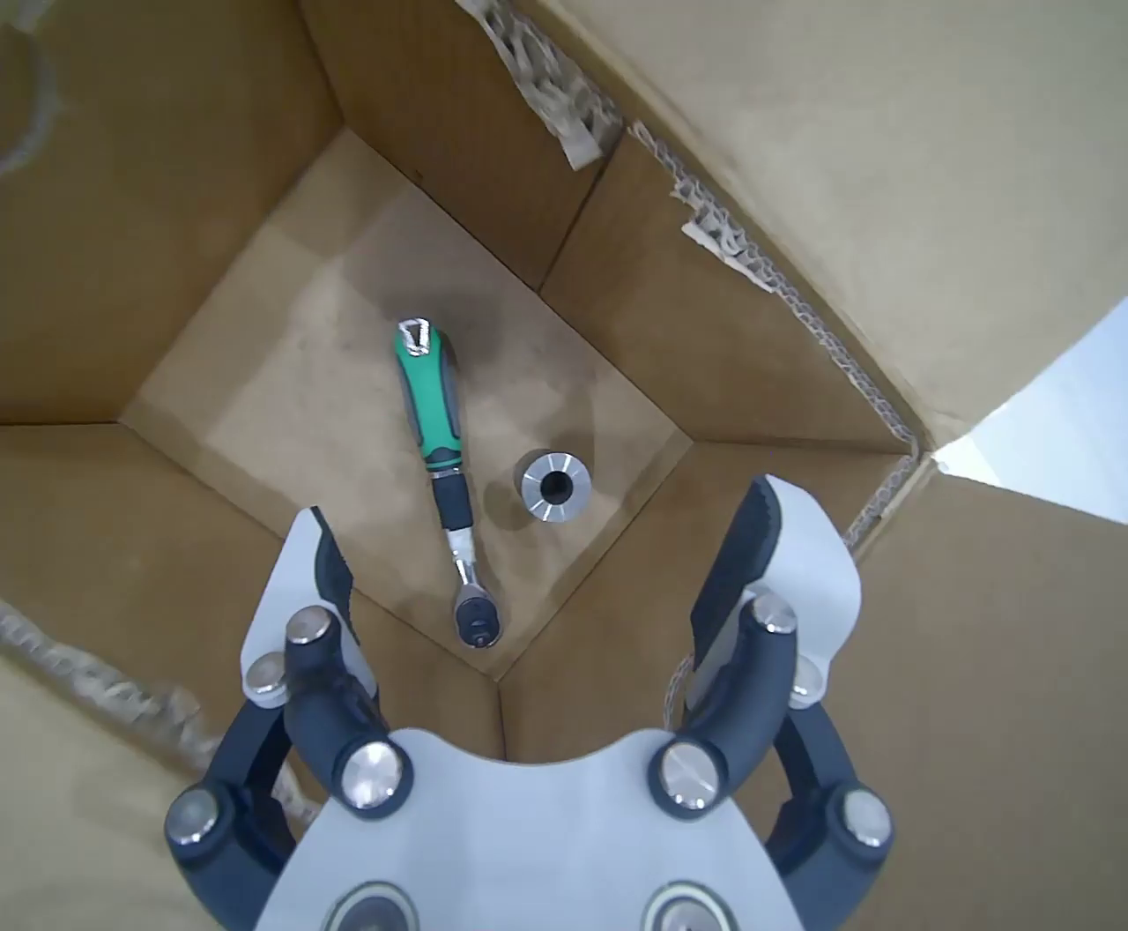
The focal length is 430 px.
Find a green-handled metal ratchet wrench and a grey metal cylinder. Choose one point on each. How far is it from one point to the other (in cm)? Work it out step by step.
Green-handled metal ratchet wrench: at (428, 386), depth ≈ 24.2 cm
Grey metal cylinder: at (553, 486), depth ≈ 25.5 cm
Offset in the image plane ≈ 9.1 cm
Depth offset = 25.5 - 24.2 = 1.3 cm
Distance = √(offset in the image plane² + depth offset²) = √(9.1² + 1.3²) = 9.2 cm
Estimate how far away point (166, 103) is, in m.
0.14
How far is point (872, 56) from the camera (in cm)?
9.7
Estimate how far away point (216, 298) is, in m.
0.24
